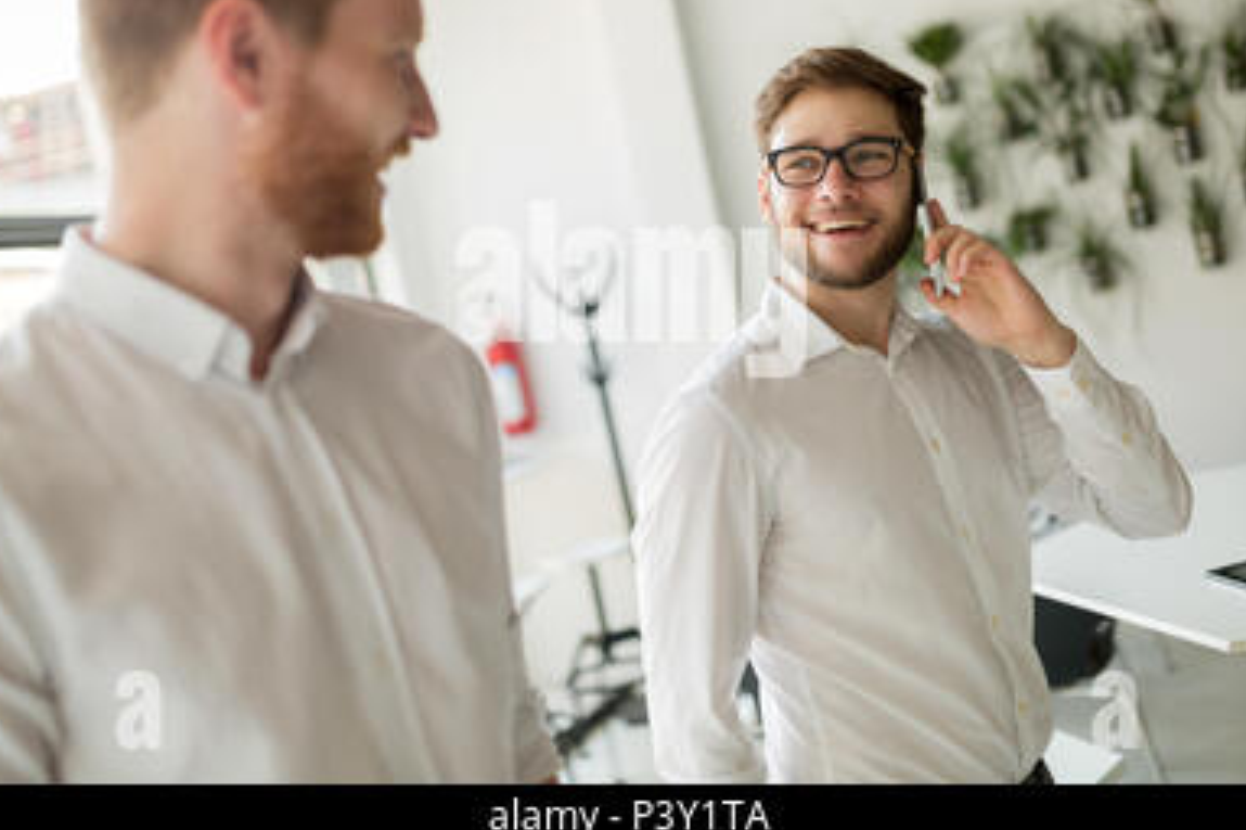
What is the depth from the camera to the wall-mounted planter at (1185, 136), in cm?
430.5
